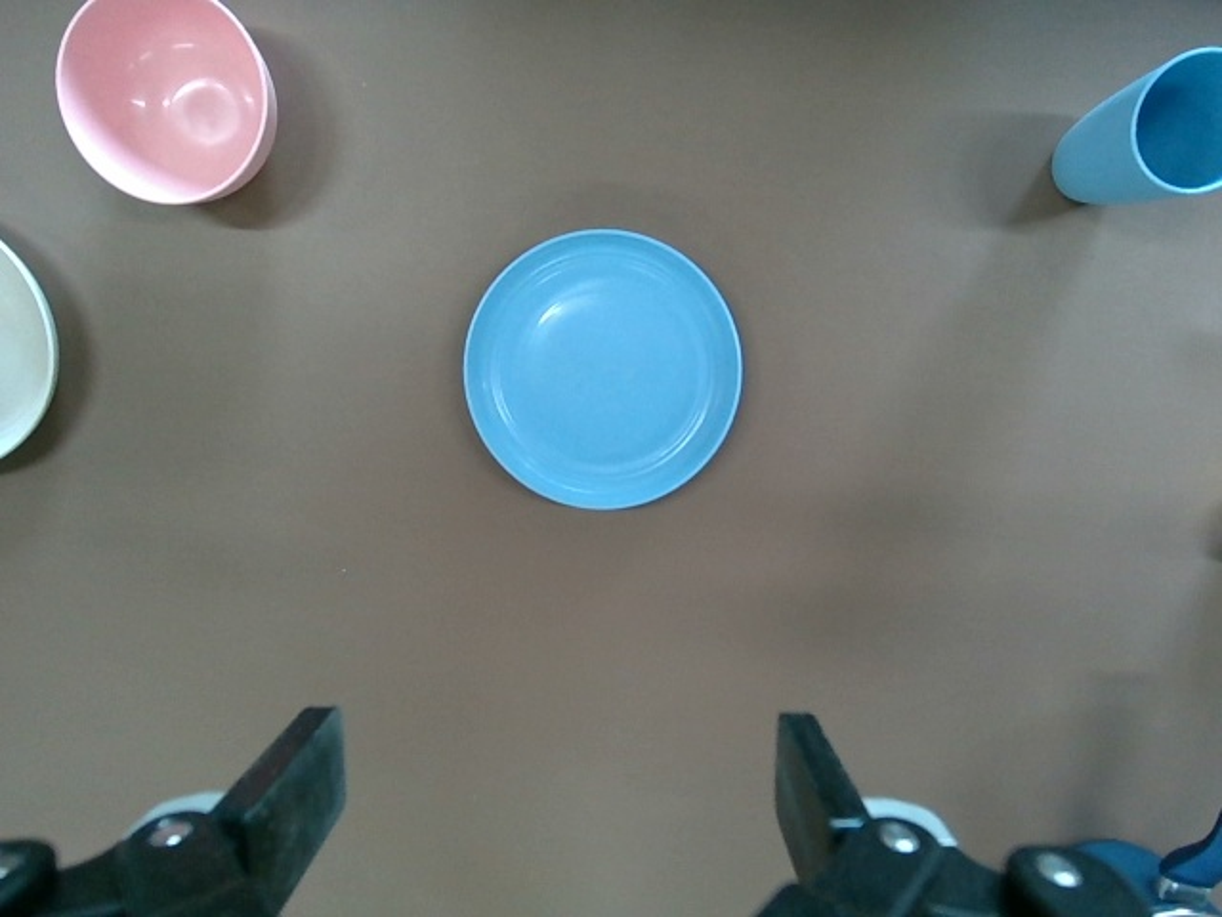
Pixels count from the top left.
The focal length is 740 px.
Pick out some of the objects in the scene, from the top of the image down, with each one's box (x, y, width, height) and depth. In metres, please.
pink bowl: [55, 0, 222, 204]; 0.517 m
blue cup: [1052, 48, 170, 156]; 0.489 m
blue plate: [464, 229, 279, 281]; 0.545 m

